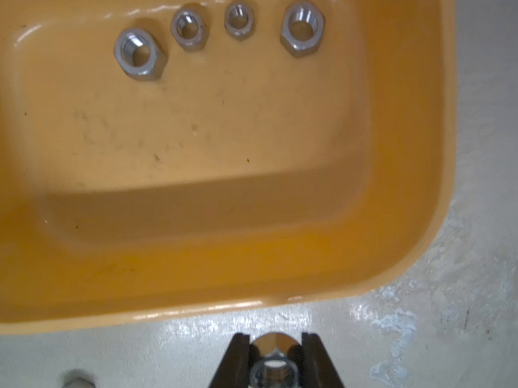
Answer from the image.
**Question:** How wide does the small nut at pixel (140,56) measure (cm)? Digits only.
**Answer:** 2.4

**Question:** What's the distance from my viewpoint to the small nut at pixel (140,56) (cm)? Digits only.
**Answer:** 16.1

